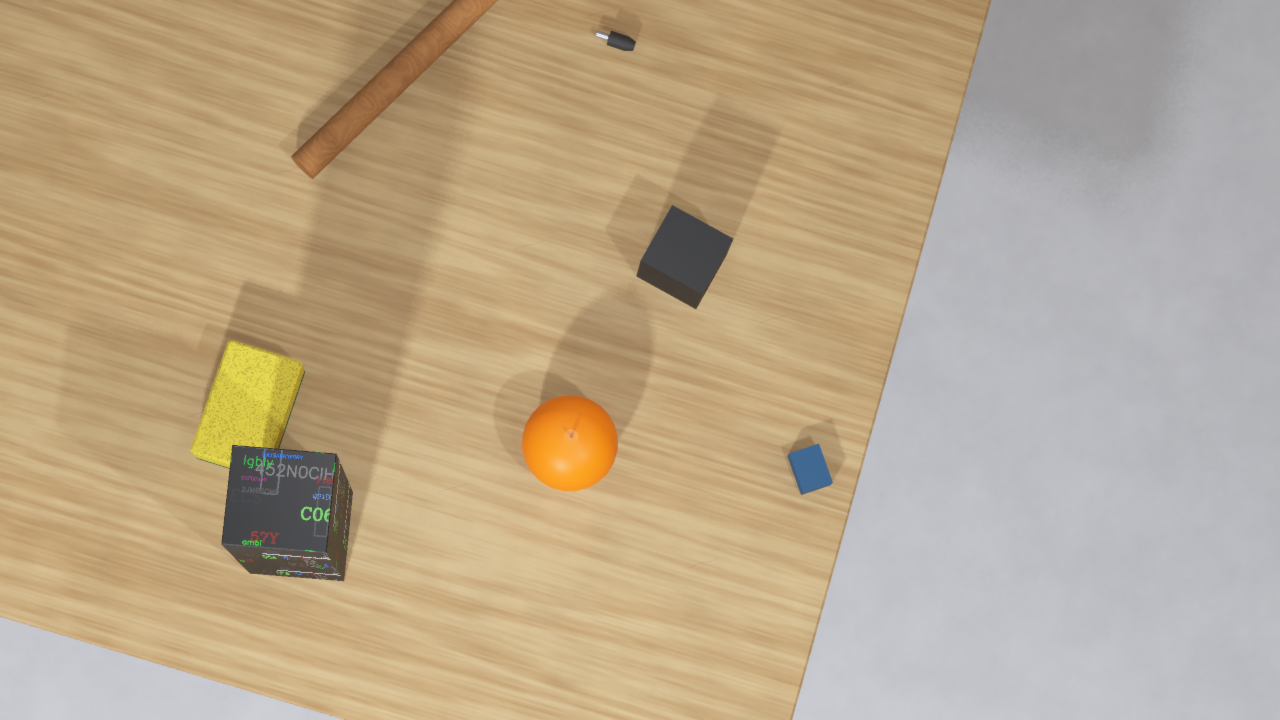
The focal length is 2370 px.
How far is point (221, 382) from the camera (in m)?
1.801
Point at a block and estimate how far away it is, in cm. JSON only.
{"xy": [810, 469], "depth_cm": 183.6}
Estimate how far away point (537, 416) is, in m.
1.790
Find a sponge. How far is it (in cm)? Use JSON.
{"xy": [247, 403], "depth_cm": 179.9}
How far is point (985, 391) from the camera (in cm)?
259.7
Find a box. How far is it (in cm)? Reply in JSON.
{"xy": [287, 512], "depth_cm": 161.8}
